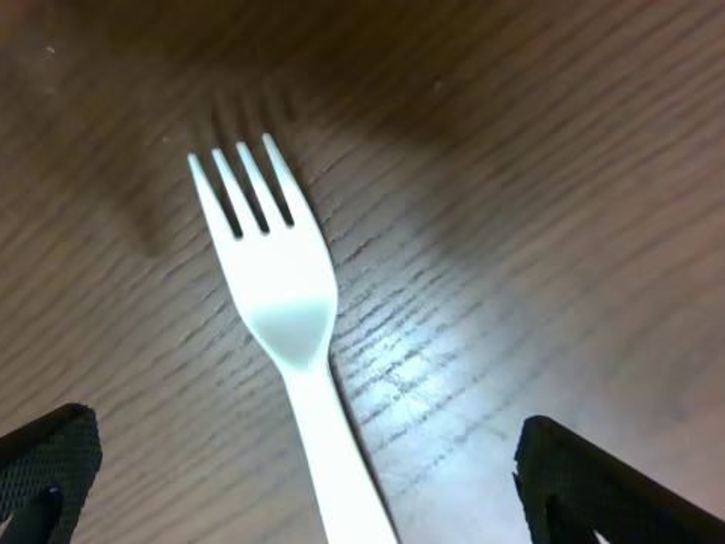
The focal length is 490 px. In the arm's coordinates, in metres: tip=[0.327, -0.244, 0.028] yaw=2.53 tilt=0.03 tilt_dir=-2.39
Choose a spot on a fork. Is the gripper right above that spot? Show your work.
Fork: pixel (275, 262)
Spot straight below the gripper: (302, 354)
Error right in the picture ≈ -0.006 m
Error up in the picture ≈ 0.025 m
Picture right, in the arm's axes = (cos(yaw), sin(yaw)) = (cos(2.53), sin(2.53)) = (-0.819, 0.574)
Picture up, in the arm's axes = (-sin(yaw), cos(yaw)) = (-0.574, -0.819)
Move = error right × picture right + error up × picture up = -0.006 × (-0.819, 0.574) + 0.025 × (-0.574, -0.819) = (-0.009, -0.024) m
Goal = tip + move = (0.327, -0.244) + (-0.009, -0.024) = (0.318, -0.268) m
Distance to move = √((-0.009)² + (-0.024)²) = 0.026 m
Lined up (within 0.02 m)? 0.026 ≥ 0.02, so no
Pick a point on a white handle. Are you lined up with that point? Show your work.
White handle: pixel (349, 505)
Spot straight below the gripper: (302, 354)
Error right in the picture ≈ 0.014 m
Error up in the picture ≈ -0.057 m
Picture right, in the arm's axes = (cos(yaw), sin(yaw)) = (cos(2.53), sin(2.53)) = (-0.819, 0.574)
Picture up, in the arm's axes = (-sin(yaw), cos(yaw)) = (-0.574, -0.819)
Move = error right × picture right + error up × picture up = 0.014 × (-0.819, 0.574) + (-0.057) × (-0.574, -0.819) = (0.021, 0.055) m
Goal = tip + move = (0.327, -0.244) + (0.021, 0.055) = (0.348, -0.189) m
Distance to move = √(0.021² + 0.055²) = 0.059 m
Lined up (within 0.02 m)? 0.059 ≥ 0.02, so no
